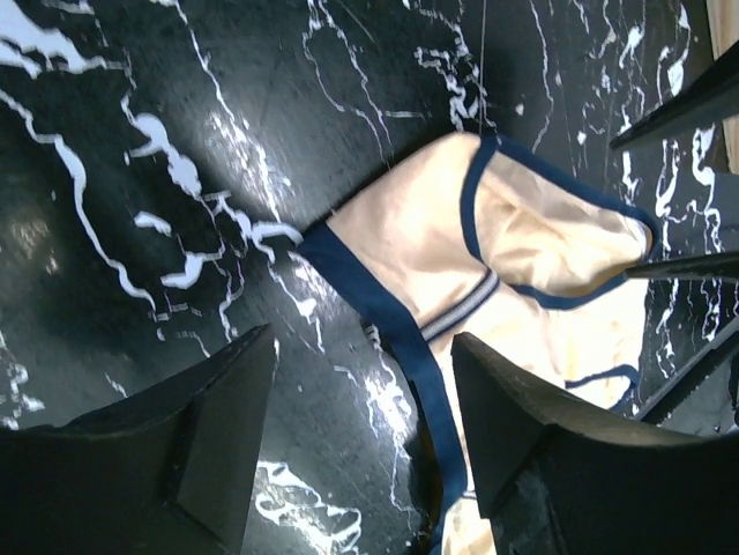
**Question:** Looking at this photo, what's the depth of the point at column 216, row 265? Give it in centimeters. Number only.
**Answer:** 16.5

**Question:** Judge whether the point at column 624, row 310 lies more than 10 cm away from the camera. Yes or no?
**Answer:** yes

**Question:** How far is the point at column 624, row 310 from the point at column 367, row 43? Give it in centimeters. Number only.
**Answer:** 24.1

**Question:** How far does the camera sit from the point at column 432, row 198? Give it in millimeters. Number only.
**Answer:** 189

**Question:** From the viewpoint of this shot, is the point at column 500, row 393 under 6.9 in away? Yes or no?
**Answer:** yes

